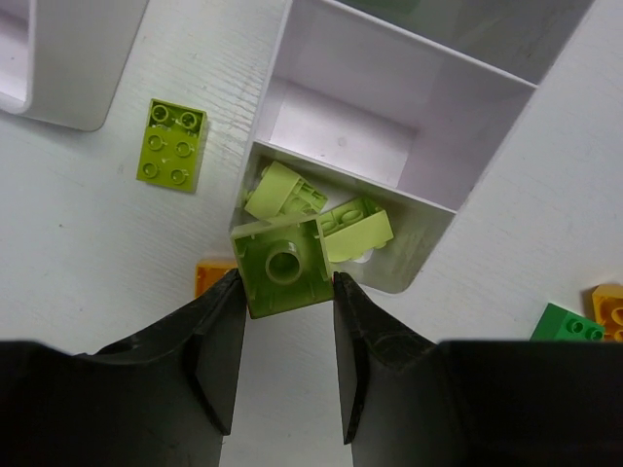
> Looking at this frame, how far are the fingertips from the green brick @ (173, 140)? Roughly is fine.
Around 13 cm to the green brick @ (173, 140).
